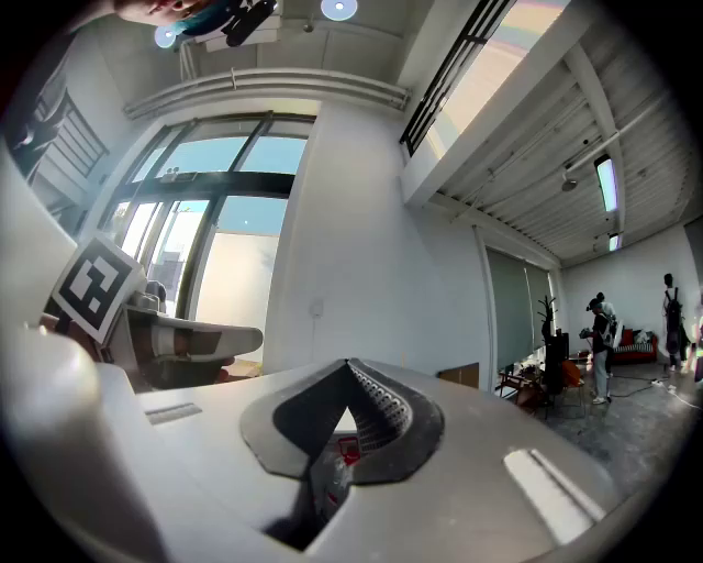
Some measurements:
What is the depth value of the point at column 290, row 203?
Answer:
1.35 m
How far off is the point at column 345, row 132 from whoever took this picture?
Answer:
1.77 m
Identify whichever of the point at column 386, row 195 and the point at column 397, row 138 lies farther from the camera.
Answer:
The point at column 397, row 138
Range to the point at column 476, row 190?
Answer:
1.53 m
how far between the point at column 345, row 132 and the point at column 276, row 166
Answer:
1.02 m
